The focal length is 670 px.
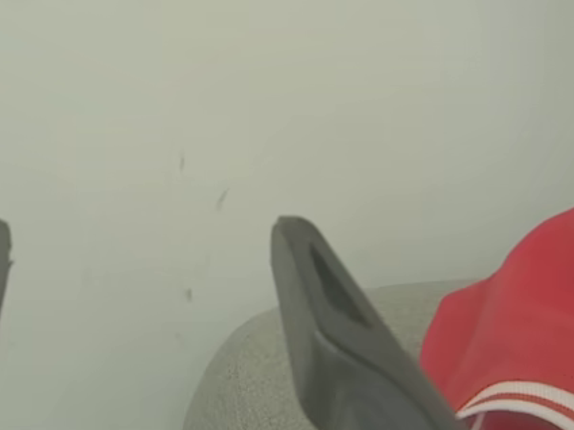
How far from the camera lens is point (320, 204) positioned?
577 mm

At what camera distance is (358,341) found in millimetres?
90

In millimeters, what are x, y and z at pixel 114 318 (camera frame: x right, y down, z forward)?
(-156, 95, 584)

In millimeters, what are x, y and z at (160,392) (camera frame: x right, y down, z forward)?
(-120, 172, 622)

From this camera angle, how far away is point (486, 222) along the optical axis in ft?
2.009

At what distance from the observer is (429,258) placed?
2.024 feet

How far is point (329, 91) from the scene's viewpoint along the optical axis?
54.3cm

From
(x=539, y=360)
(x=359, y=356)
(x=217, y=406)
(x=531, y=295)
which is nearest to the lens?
(x=359, y=356)

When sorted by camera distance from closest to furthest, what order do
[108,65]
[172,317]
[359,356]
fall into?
[359,356] < [108,65] < [172,317]

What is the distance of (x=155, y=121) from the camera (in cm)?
52.5

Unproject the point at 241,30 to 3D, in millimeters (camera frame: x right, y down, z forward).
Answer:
(-35, -142, 512)

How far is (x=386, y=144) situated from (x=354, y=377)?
494 millimetres

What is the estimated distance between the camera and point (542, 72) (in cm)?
56.7

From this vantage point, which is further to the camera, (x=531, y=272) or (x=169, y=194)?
(x=169, y=194)

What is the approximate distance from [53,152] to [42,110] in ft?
0.117

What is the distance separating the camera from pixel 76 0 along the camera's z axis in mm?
479

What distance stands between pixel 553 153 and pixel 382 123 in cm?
14.9

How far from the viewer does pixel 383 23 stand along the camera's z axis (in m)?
0.530

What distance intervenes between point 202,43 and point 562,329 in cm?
35.8

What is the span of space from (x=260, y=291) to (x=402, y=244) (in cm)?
13.1

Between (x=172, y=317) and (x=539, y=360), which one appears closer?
(x=539, y=360)

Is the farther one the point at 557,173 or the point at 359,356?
the point at 557,173

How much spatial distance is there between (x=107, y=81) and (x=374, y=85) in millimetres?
212
